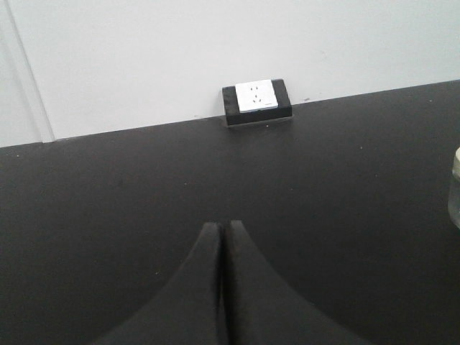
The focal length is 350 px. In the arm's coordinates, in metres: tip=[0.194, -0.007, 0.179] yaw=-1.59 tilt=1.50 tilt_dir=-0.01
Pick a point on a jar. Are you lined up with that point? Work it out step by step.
Jar: at (454, 190)
Spot straight below the gripper: below the picture
Error right in the picture ≈ 0.238 m
Error up in the picture ≈ 0.231 m
Picture right, in the arm's axes = (cos(yaw), sin(yaw)) = (cos(-1.59), sin(-1.59)) = (-0.019, -1.000)
Picture up, in the arm's axes = (-sin(yaw), cos(yaw)) = (1.000, -0.019)
Move = error right × picture right + error up × picture up = 0.238 × (-0.019, -1.000) + 0.231 × (1.000, -0.019) = (0.226, -0.242) m
Target = tip + move = (0.194, -0.007) + (0.226, -0.242) = (0.420, -0.249) m
Length of the move = √(0.226² + (-0.242)²) = 0.331 m
Lined up (within 0.02 m)? 0.331 ≥ 0.02, so no
